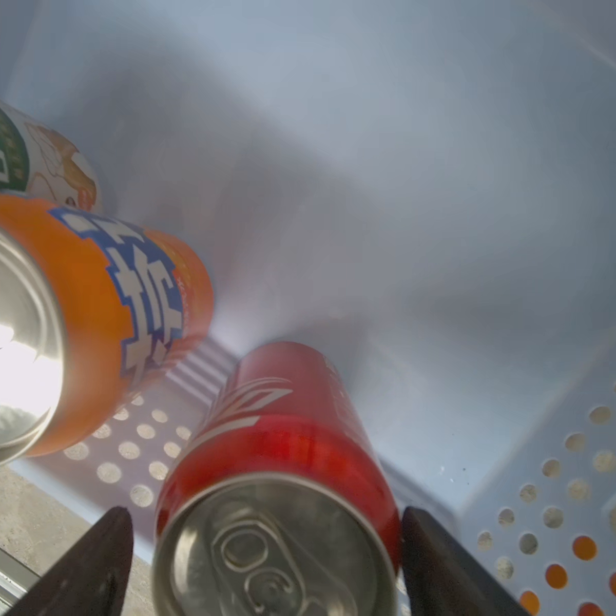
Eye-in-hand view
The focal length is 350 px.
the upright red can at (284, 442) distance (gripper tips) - 1.2 inches
